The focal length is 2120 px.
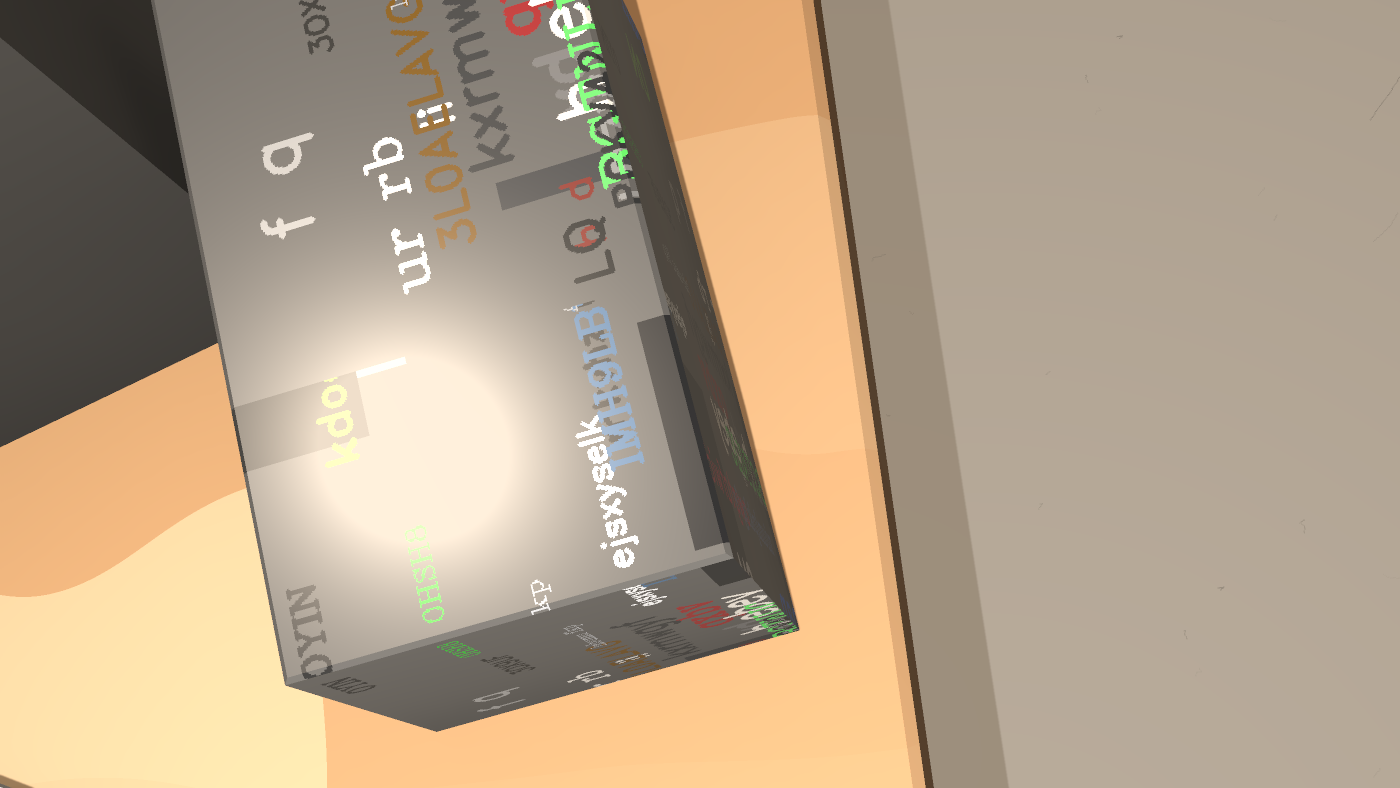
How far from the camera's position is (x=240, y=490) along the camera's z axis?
380mm

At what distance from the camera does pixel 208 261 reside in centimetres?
30.9

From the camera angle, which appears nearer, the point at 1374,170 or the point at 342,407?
the point at 342,407

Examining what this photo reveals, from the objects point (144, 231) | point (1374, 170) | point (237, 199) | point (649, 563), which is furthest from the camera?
point (1374, 170)

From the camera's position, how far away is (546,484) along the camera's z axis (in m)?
0.29

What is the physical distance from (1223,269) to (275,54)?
3.485 feet

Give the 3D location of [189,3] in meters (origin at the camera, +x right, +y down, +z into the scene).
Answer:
(-0.077, -0.059, 0.320)

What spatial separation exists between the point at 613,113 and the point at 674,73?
0.08 m

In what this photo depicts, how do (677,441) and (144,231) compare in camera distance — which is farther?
(144,231)

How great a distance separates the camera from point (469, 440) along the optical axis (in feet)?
0.97

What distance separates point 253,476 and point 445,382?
0.03 meters

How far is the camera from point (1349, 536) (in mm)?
1253

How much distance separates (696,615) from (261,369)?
74mm

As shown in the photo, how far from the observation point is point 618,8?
0.36 metres

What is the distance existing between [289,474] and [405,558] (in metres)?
0.02

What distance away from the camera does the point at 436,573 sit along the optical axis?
0.957ft

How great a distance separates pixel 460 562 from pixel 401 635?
0.042ft

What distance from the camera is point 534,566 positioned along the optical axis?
0.950 feet

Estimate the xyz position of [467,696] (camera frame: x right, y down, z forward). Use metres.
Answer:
(-0.037, 0.048, 0.337)

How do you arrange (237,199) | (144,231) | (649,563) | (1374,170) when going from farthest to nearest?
(1374,170)
(144,231)
(237,199)
(649,563)

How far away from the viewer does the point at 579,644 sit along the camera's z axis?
0.32 m

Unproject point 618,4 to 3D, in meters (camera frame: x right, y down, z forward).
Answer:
(-0.014, -0.066, 0.359)
